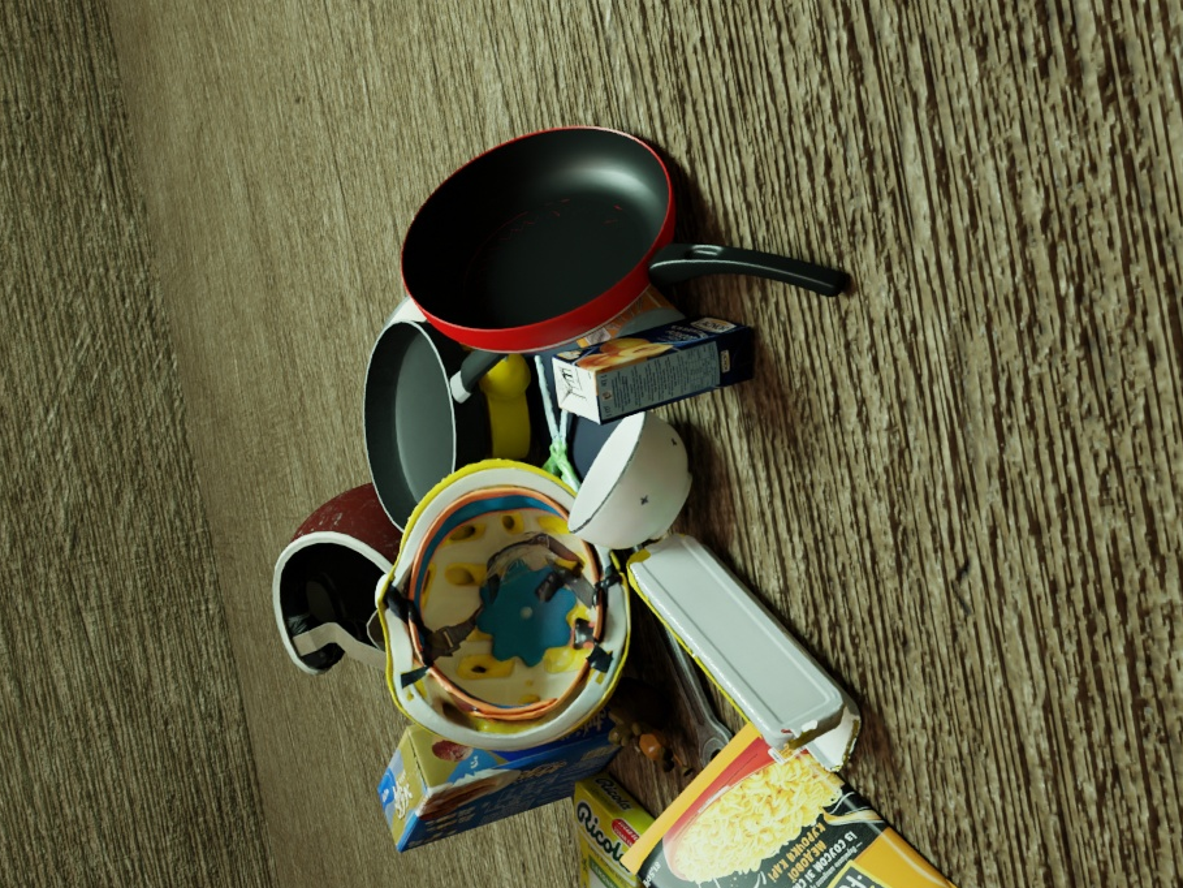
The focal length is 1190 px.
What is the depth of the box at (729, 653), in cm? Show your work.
Opposite edges: (648, 545), (845, 762)
Real size ≈ 21.2 cm
Apparent size = √((845 - 648)² + (762 - 545)²) = 293 px
Depth = focal length × real size / apparent size = 1190 × 21.2 / 293 = 86.1 cm
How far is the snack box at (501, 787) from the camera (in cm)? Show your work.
Opposite edges: (378, 798), (615, 719)
Real size ≈ 23.4 cm
Apparent size = √((615 - 378)² + (798 - 719)²) = 250 px
Depth = focal length × real size / apparent size = 1190 × 23.4 / 250 = 111.4 cm
